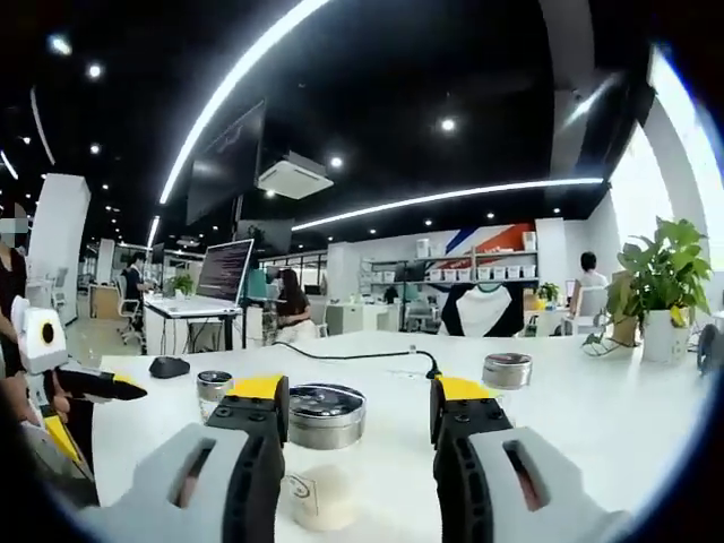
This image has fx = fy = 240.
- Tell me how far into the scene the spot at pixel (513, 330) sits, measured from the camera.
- Roughly 87.4cm from the viewpoint.
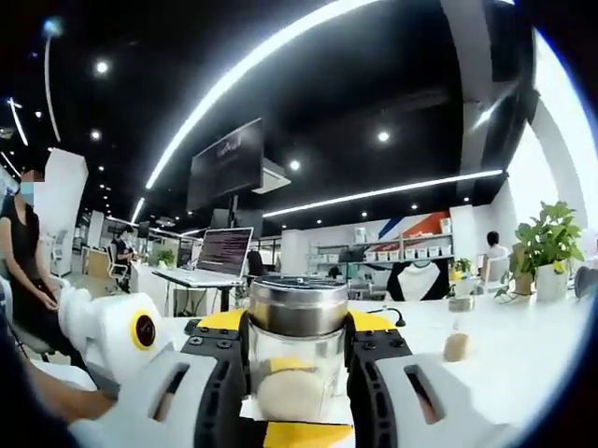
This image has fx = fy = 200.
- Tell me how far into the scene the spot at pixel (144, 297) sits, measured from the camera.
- Roughly 10.3cm from the viewpoint.
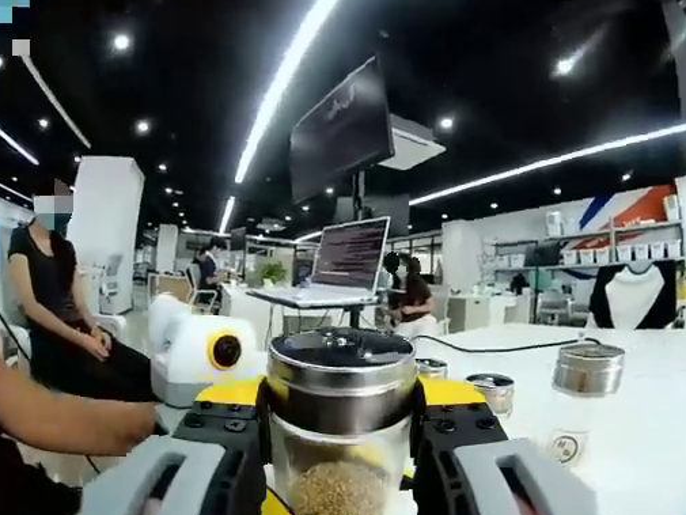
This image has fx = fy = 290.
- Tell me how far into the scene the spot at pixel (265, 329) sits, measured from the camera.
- Roughly 201.5cm from the viewpoint.
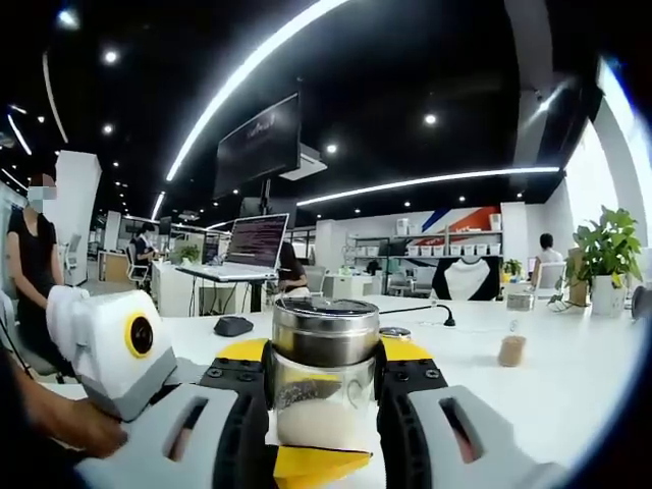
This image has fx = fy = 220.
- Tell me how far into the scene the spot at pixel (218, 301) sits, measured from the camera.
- Roughly 203.6cm from the viewpoint.
